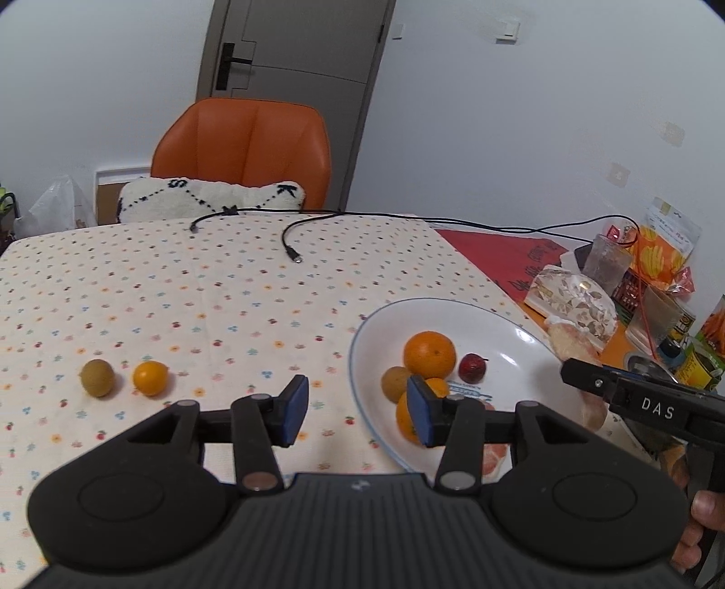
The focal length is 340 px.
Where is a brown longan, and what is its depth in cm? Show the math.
Pixel: (393, 383)
Endpoints: (387, 399), (399, 366)
Apparent size = √((399 − 387)² + (399 − 366)²) = 35 px
Physical size ≈ 2.5 cm
Depth = focal length × physical size / apparent size = 340 × 2.5 / 35 = 24.3 cm
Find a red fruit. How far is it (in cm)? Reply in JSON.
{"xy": [472, 367], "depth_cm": 27.3}
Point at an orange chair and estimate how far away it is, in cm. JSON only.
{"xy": [245, 150], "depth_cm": 79.3}
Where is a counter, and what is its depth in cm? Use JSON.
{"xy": [227, 290], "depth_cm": 32.1}
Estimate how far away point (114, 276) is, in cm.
29.3
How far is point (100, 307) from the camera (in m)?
0.251
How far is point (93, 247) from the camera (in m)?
0.325
